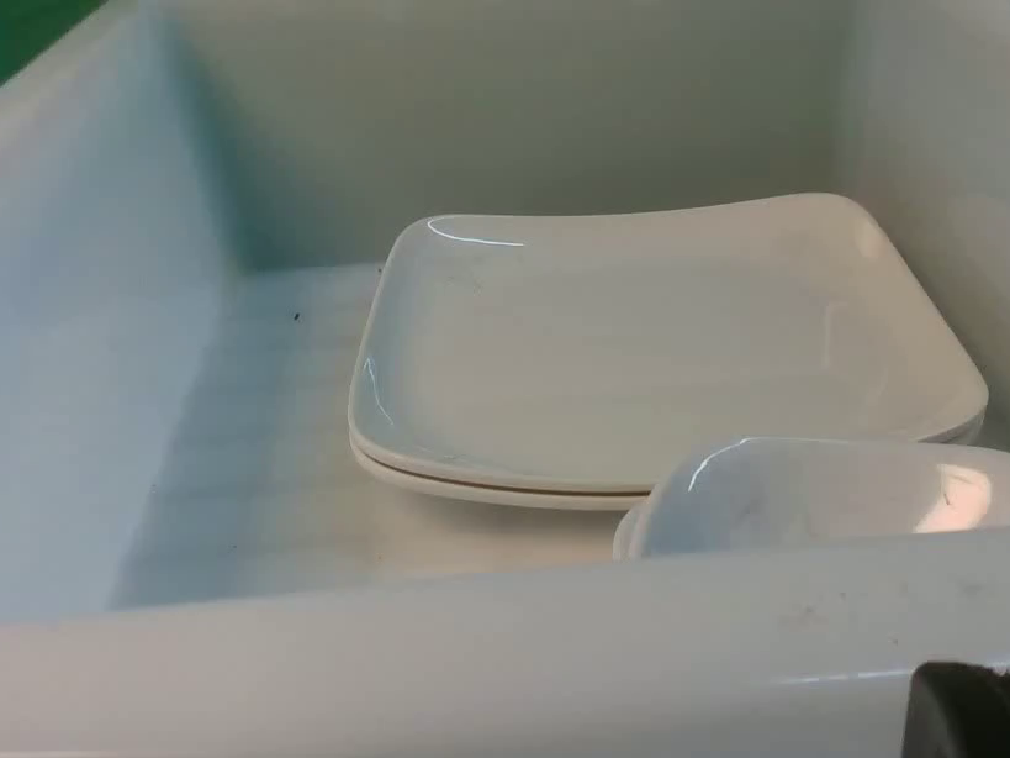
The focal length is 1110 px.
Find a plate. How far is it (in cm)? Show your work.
Pixel: (591, 343)
Edge pixels: (357, 366), (949, 330)
Span in the image = sqrt((949 - 357)^2 + (366 - 330)^2) = 593 px
Actual span ≈ 23.4 cm
Distance from the camera = focal length * actual span / span in the image = 1110 * 23.4 / 593 = 43.8 cm
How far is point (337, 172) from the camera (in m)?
0.575
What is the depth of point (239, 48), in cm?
53.7
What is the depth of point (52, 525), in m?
0.352
